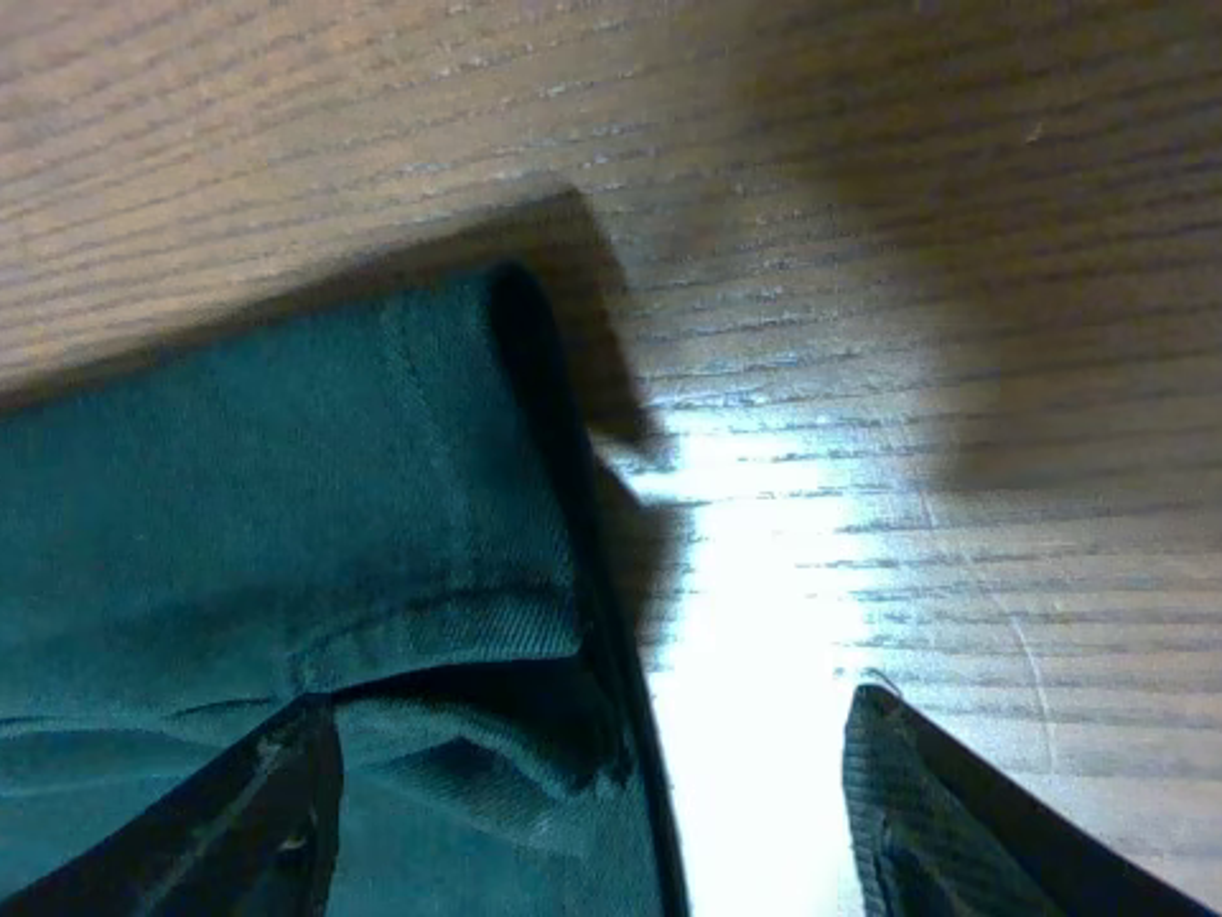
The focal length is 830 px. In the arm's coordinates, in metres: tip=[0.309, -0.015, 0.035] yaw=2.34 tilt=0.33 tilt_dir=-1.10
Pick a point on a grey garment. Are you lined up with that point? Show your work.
Grey garment: at (278, 520)
Spot straight below the gripper: (675, 575)
Offset right in the picture ~ -0.067 m
Offset up in the picture ~ 0.006 m
Picture right, in the arm's axes = (cos(yaw), sin(yaw)) = (cos(2.34), sin(2.34)) = (-0.696, 0.718)
Picture up, in the arm's axes = (-sin(yaw), cos(yaw)) = (-0.718, -0.696)
Move = offset right * picture right + offset up * picture up = -0.067 * (-0.696, 0.718) + 0.006 * (-0.718, -0.696) = (0.042, -0.052) m
Target = tip + move = (0.309, -0.015) + (0.042, -0.052) = (0.351, -0.067) m
Distance to move = sqrt(0.042**2 + (-0.052)**2) = 0.067 m
Lined up (within 0.02 m)? 0.067 >= 0.02, so no
